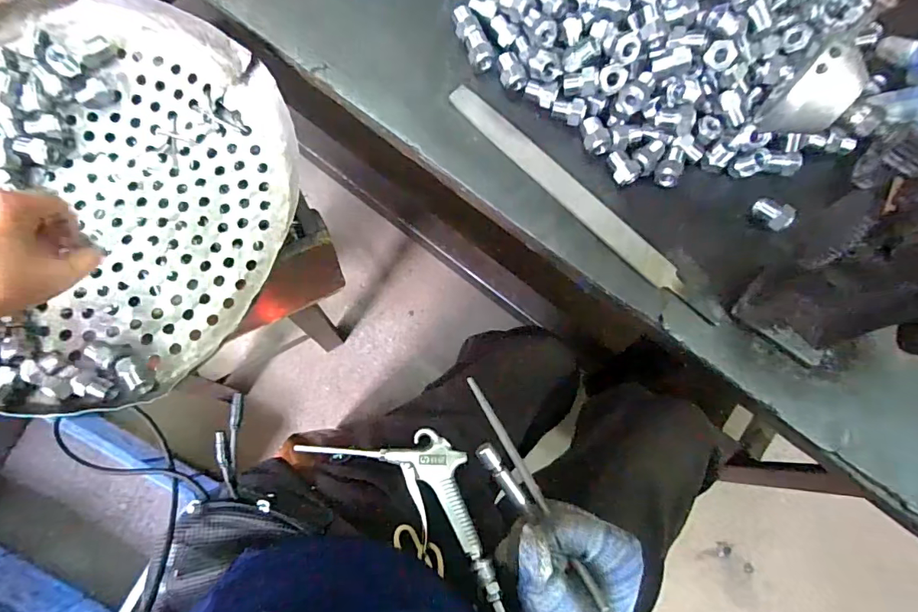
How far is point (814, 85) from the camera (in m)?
0.24
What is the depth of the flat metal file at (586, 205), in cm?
41.5
